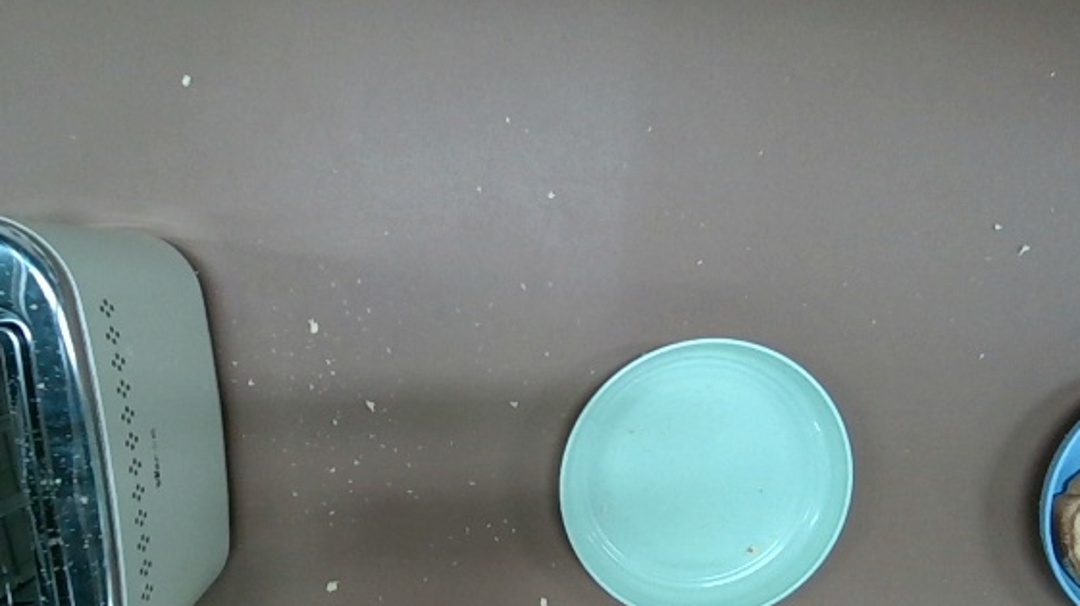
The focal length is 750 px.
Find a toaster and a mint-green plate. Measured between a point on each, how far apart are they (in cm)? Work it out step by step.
Toaster: at (45, 351), depth ≈ 32.2 cm
Mint-green plate: at (709, 456), depth ≈ 51.7 cm
Gap in the image plane ≈ 35.4 cm
Depth gap = 51.7 - 32.2 = 19.5 cm
Distance = √(gap in the image plane² + depth gap²) = √(35.4² + 19.5²) = 40.4 cm
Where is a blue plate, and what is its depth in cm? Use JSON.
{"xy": [1063, 470], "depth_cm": 52.3}
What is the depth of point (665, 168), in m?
0.49
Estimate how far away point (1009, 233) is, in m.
0.50
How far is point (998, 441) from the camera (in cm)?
52.3
